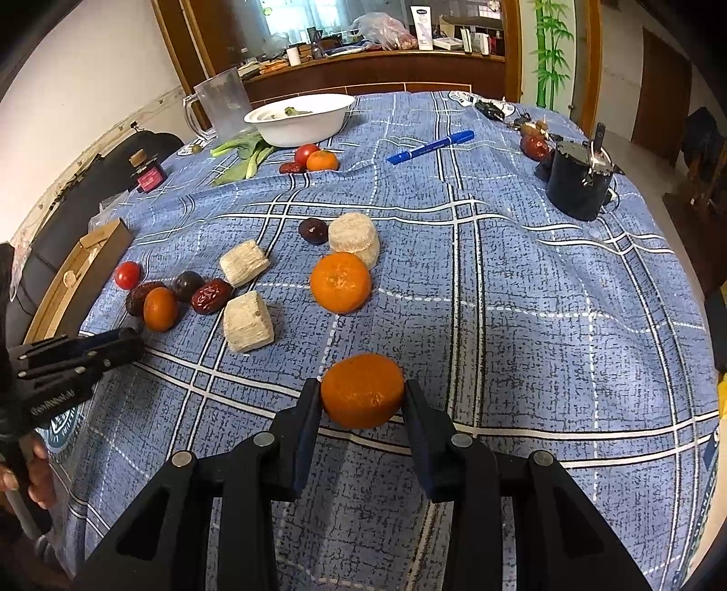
Query: Which one is deeper in the image, the blue pen located at (463,136) or the mandarin located at (362,388)?
A. the blue pen
B. the mandarin
Result: A
Query: Across, is the mandarin located at (362,388) bigger than 2 centimeters?
A. Yes
B. No
Result: A
Query: What's the depth of the white bowl located at (291,130) in this frame?
A. 44 centimeters
B. 28 centimeters
Result: B
